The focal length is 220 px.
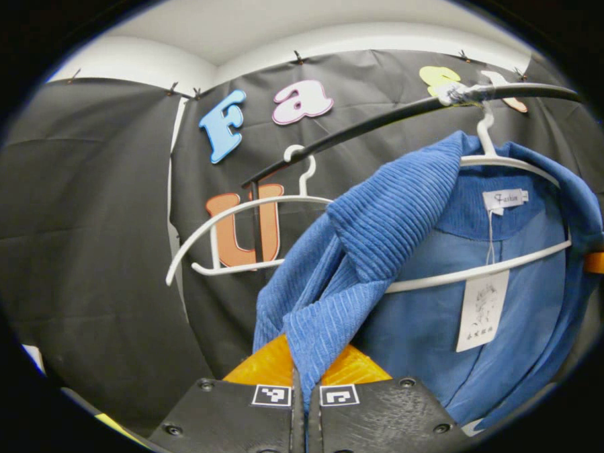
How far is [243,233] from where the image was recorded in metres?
0.670

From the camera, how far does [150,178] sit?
64.3 cm

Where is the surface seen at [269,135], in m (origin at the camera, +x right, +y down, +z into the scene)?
(-0.109, -0.347, 0.657)

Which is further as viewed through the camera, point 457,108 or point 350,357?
point 457,108

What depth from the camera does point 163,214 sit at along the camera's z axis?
673 millimetres

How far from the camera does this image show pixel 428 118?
1.606 ft

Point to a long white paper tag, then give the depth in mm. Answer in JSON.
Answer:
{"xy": [482, 310], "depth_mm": 111}

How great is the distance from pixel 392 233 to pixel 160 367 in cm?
87.6

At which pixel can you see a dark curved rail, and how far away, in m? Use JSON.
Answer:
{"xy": [390, 116], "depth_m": 0.182}

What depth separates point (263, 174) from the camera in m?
0.389

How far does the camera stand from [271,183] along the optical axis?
0.648m

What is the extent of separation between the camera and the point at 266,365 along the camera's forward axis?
81 millimetres

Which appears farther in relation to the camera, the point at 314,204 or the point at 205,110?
the point at 205,110

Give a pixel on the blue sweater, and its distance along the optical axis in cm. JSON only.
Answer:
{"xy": [349, 257], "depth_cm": 10.9}

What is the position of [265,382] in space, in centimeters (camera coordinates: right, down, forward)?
(-1.6, 7.5, 6.8)

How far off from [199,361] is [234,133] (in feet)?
3.259

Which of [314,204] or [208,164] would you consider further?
[208,164]

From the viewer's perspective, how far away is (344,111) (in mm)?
580

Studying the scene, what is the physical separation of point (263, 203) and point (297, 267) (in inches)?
5.86

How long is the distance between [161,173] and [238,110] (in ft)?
1.322

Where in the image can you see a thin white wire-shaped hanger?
(477, 270)
